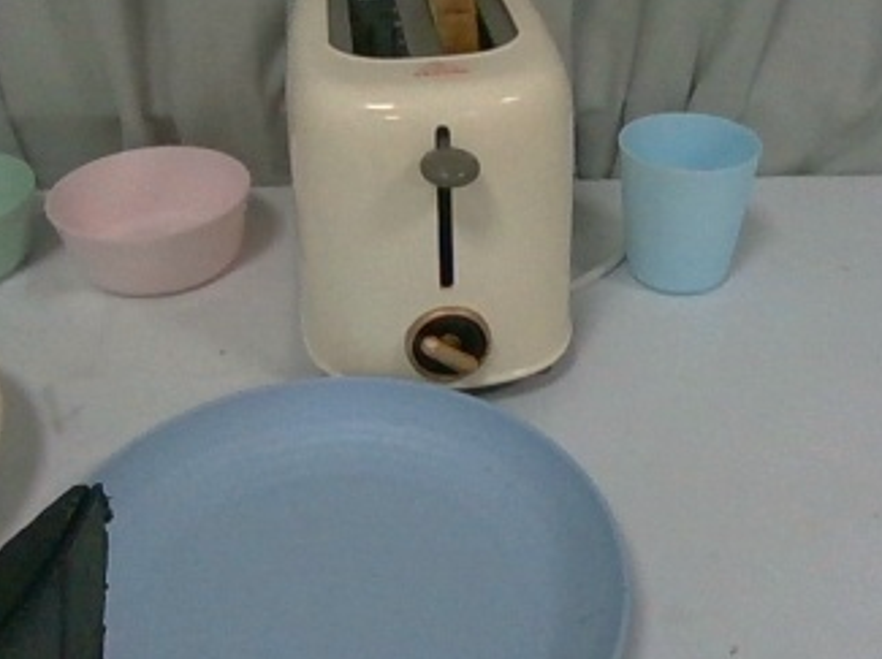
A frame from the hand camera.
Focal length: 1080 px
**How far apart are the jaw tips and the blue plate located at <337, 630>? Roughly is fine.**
Close to 13 inches.

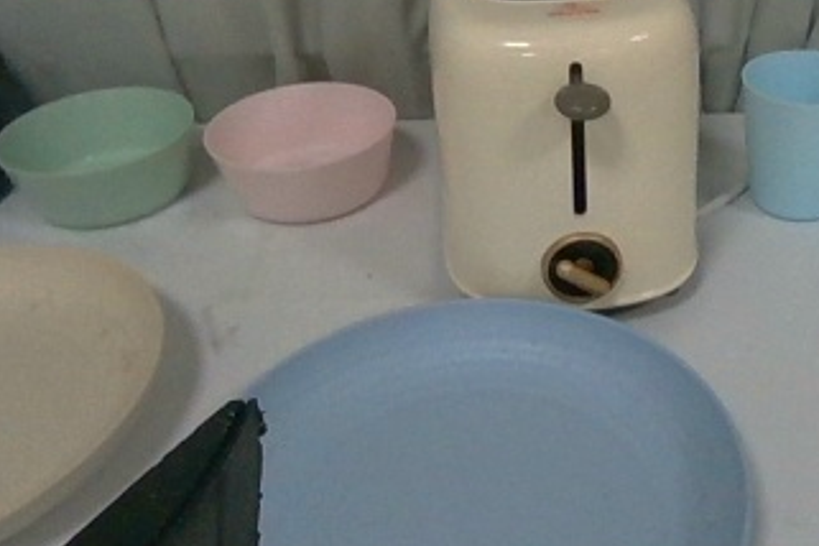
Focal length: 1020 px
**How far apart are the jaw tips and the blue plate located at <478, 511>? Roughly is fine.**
Close to 13 inches.

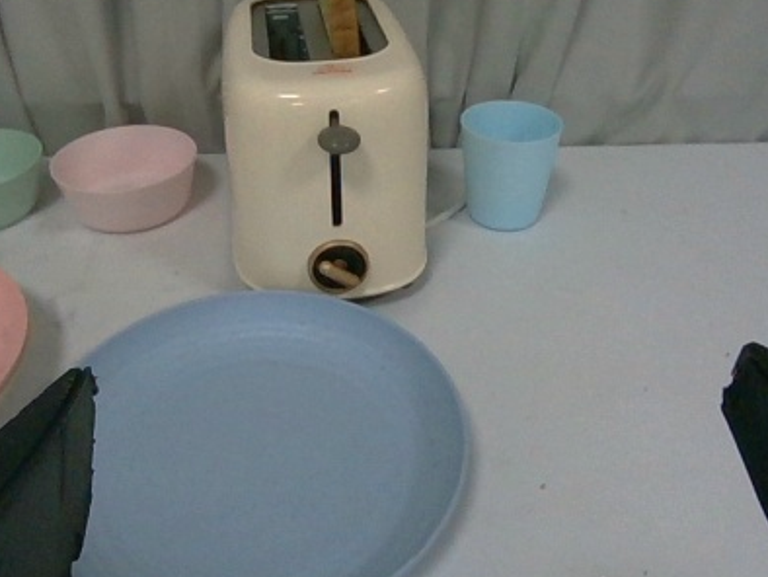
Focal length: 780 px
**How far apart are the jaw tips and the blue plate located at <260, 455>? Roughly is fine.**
Close to 13 inches.

